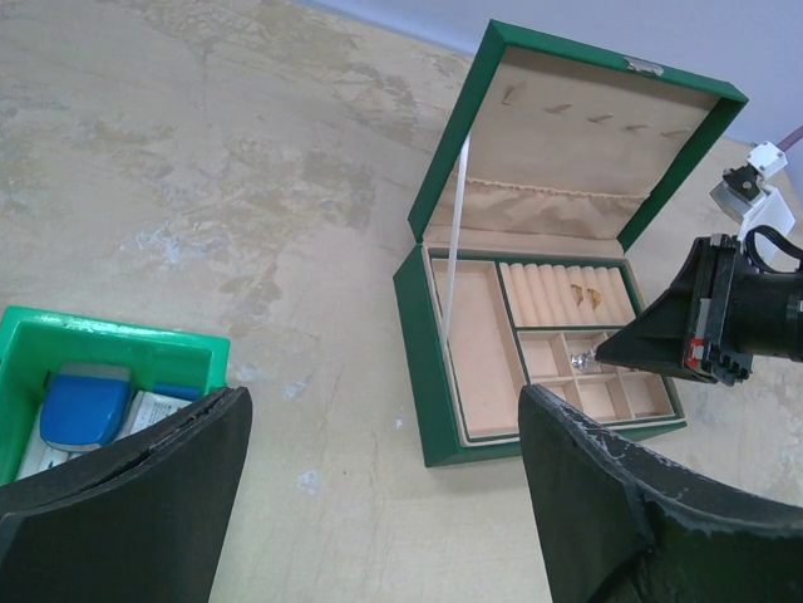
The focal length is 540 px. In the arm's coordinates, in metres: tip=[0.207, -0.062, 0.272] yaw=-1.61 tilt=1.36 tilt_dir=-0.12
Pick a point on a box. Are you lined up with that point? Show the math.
Box: at (585, 126)
Spot straight below the gripper: (258, 522)
Offset right in the picture ≈ 0.187 m
Offset up in the picture ≈ 0.274 m
Picture right, in the arm's axes = (cos(yaw), sin(yaw)) = (cos(-1.61), sin(-1.61)) = (-0.039, -0.999)
Picture up, in the arm's axes = (-sin(yaw), cos(yaw)) = (0.999, -0.039)
Move = offset right × picture right + offset up × picture up = 0.187 × (-0.039, -0.999) + 0.274 × (0.999, -0.039) = (0.266, -0.197) m
Goal = tip + move = (0.207, -0.062) + (0.266, -0.197) = (0.473, -0.259) m
Distance to move = √(0.266² + (-0.197)²) = 0.331 m
Lined up (within 0.02 m)? 0.331 ≥ 0.02, so no
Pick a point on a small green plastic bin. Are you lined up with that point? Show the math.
Small green plastic bin: at (42, 339)
Spot straight below the gripper: (258, 522)
Offset right in the picture ≈ -0.141 m
Offset up in the picture ≈ 0.082 m
Picture right, in the arm's axes = (cos(yaw), sin(yaw)) = (cos(-1.61), sin(-1.61)) = (-0.039, -0.999)
Picture up, in the arm's axes = (-sin(yaw), cos(yaw)) = (0.999, -0.039)
Move = offset right × picture right + offset up × picture up = -0.141 × (-0.039, -0.999) + 0.082 × (0.999, -0.039) = (0.087, 0.138) m
Goal = tip + move = (0.207, -0.062) + (0.087, 0.138) = (0.294, 0.076) m
Distance to move = √(0.087² + 0.138²) = 0.163 m
Lined up (within 0.02 m)? 0.163 ≥ 0.02, so no
